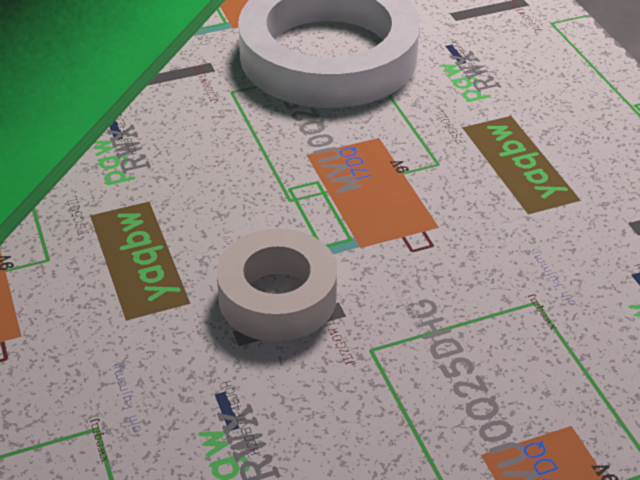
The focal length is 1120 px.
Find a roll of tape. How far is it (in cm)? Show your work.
Position in the image: (329, 73)
Edges: (240, 54), (417, 54)
Span in pixels = 417 - 240 = 177 px
Physical span: about 10.5 cm
Distance = focal length * physical span / span in pixels = 1120 * 10.5 / 177 = 66.4 cm
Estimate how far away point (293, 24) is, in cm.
71.6
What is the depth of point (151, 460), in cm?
47.5
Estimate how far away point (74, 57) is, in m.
0.67
